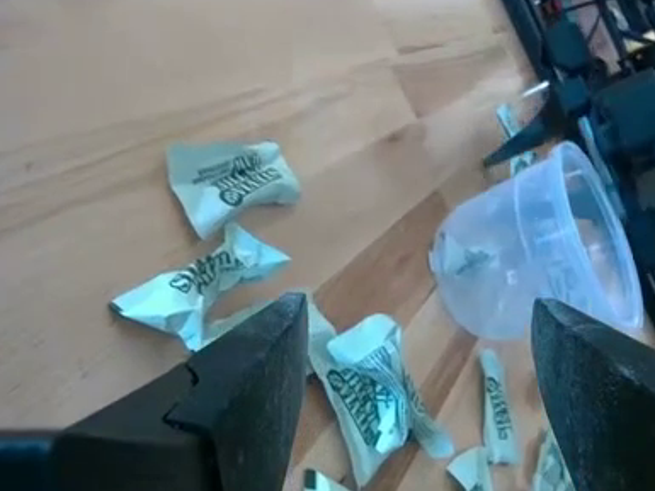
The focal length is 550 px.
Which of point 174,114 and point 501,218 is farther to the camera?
point 501,218

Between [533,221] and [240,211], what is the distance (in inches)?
5.44

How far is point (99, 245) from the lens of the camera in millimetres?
170

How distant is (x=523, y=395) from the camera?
342 mm

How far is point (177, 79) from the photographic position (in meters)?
0.215

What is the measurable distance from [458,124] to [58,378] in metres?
0.330

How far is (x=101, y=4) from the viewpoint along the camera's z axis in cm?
19.9

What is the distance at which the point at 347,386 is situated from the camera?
0.696ft

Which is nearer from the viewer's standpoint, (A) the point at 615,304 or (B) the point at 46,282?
(B) the point at 46,282

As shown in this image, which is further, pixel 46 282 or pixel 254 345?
pixel 46 282

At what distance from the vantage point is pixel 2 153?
0.159 m

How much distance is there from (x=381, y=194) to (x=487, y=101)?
0.774ft

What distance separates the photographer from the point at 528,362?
0.364 m

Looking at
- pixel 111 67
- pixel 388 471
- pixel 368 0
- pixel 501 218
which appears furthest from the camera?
pixel 368 0

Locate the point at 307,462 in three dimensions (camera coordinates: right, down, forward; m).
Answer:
(-0.007, 0.078, 0.200)

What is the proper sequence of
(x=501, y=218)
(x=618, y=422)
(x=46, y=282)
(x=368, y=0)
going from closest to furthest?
1. (x=618, y=422)
2. (x=46, y=282)
3. (x=501, y=218)
4. (x=368, y=0)

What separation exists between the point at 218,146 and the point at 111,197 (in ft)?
0.164

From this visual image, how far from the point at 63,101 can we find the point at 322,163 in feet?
0.388

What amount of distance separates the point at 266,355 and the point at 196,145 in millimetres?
146

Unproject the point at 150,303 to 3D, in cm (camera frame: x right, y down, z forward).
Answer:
(-5.2, 1.7, 17.0)

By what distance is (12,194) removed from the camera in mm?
157

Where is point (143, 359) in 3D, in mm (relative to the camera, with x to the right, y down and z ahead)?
(-54, 34, 169)

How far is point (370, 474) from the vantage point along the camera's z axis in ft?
0.700
